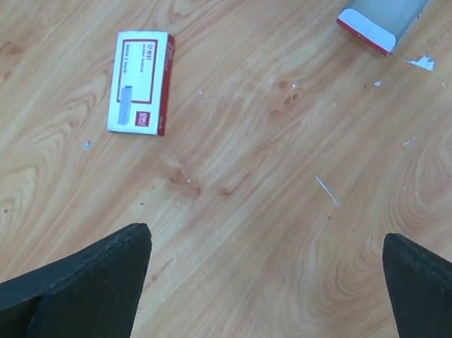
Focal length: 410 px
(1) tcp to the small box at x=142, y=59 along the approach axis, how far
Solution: 154 millimetres.
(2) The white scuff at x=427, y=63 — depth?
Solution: 237 millimetres.
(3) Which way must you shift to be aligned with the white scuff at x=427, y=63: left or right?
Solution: Right.
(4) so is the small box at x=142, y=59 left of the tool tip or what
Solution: Yep.
